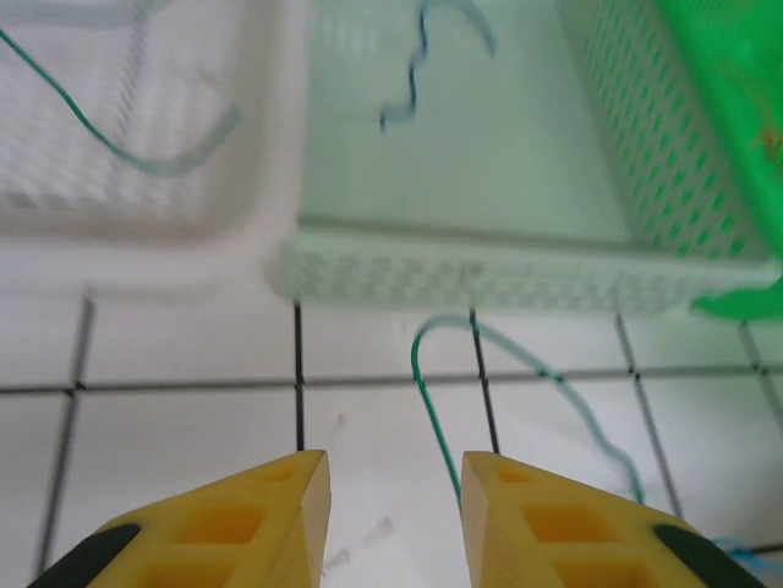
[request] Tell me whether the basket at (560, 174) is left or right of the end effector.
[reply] right
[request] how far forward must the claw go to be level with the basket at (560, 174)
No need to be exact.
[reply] 0.28 metres
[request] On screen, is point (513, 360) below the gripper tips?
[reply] no
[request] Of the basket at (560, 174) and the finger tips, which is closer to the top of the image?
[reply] the basket at (560, 174)
